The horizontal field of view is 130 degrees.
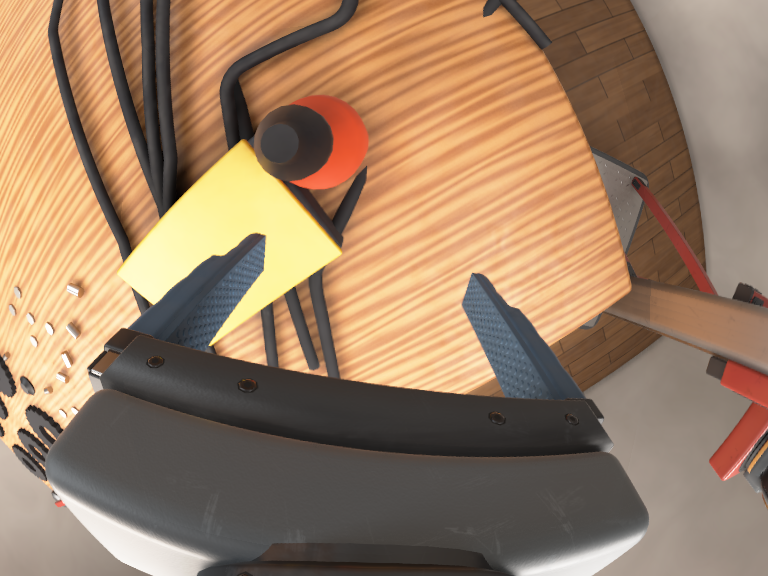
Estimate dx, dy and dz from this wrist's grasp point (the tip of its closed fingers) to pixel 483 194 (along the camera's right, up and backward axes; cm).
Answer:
(11.6, 8.9, -13.3)

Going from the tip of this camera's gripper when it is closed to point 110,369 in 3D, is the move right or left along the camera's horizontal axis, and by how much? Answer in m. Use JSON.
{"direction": "left", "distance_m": 0.052}

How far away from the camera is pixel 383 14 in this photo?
25.9cm

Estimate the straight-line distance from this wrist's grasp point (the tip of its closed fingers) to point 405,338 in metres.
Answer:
0.220

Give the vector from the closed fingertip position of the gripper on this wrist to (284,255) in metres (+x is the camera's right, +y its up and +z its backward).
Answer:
(-0.082, 0.020, -0.097)

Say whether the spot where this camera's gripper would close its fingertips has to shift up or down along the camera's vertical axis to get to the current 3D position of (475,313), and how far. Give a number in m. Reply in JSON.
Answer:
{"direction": "down", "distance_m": 0.025}

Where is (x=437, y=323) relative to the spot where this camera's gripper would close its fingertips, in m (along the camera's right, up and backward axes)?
(0.075, -0.053, -0.197)

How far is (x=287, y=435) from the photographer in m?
0.061

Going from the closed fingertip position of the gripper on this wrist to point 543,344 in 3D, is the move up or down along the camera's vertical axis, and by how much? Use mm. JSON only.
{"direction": "down", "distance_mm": 36}

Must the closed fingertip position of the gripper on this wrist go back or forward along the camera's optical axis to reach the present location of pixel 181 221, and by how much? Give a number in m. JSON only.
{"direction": "forward", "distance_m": 0.053}

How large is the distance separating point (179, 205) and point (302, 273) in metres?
0.134

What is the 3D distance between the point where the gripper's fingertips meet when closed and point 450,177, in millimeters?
181

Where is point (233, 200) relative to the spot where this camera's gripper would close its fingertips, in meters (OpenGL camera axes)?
(-0.117, 0.063, -0.054)

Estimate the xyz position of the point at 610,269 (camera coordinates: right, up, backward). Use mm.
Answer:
(302, 25, -382)

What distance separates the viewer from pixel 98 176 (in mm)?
294

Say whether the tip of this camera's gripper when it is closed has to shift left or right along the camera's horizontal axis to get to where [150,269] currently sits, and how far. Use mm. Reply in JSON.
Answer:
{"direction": "left", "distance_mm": 221}

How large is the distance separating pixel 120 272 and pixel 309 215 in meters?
0.210

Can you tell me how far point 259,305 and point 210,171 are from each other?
147mm

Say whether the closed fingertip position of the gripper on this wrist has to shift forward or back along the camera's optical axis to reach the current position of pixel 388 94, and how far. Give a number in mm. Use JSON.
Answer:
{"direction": "forward", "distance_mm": 88}

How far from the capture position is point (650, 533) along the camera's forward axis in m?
0.741
